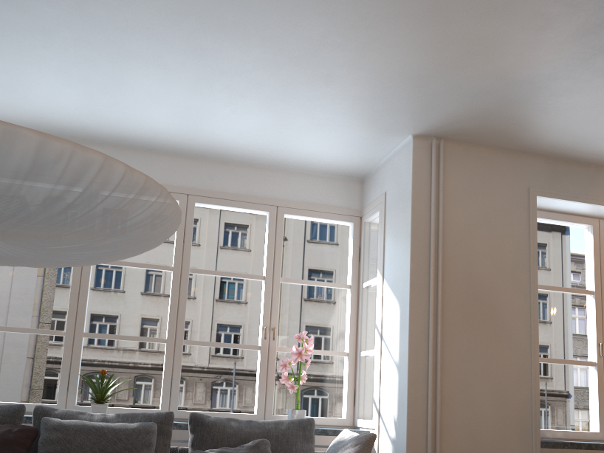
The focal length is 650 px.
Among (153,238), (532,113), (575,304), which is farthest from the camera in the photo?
(575,304)

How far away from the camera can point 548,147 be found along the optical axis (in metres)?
4.55

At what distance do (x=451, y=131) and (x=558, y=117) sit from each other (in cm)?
66

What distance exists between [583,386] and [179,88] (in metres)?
56.3

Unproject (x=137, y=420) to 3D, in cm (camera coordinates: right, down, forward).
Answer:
(-100, 118, 388)

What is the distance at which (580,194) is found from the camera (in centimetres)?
473

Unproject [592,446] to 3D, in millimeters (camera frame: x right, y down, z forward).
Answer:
(1943, 1470, 4249)

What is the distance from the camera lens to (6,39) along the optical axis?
11.7 feet

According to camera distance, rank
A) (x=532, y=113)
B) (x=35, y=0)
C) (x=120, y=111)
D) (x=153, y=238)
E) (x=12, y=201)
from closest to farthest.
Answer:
1. (x=12, y=201)
2. (x=153, y=238)
3. (x=35, y=0)
4. (x=532, y=113)
5. (x=120, y=111)

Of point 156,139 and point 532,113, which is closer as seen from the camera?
point 532,113

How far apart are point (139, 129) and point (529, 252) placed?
2826 mm

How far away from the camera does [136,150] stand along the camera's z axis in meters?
4.92

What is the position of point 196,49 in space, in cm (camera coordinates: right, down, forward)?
(-56, -93, 357)

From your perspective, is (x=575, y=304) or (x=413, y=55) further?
(x=575, y=304)

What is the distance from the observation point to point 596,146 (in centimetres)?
449

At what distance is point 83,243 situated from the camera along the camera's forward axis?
2.21 m

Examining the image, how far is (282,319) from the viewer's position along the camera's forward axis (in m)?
55.2

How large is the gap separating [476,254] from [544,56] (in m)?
1.41

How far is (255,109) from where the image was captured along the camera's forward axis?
422 centimetres

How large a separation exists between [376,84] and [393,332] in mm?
1623

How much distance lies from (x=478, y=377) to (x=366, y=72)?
6.69ft

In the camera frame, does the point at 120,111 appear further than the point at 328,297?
No

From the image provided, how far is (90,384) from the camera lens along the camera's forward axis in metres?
4.30
